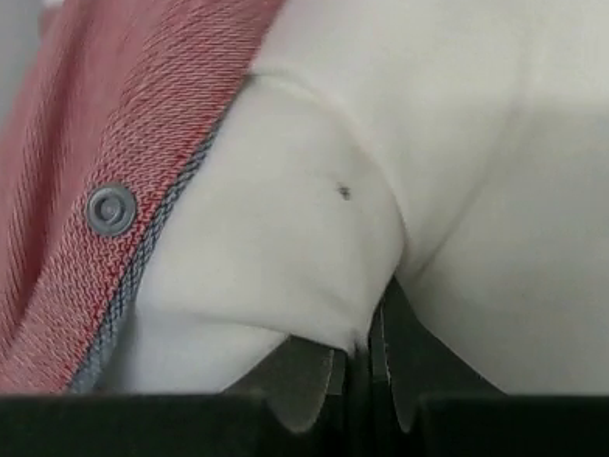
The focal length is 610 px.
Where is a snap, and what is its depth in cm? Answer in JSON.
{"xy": [111, 209], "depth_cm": 11.7}
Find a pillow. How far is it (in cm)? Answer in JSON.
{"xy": [578, 48], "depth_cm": 16.4}
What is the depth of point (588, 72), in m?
0.16
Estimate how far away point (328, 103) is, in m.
0.13
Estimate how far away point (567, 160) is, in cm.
16.2
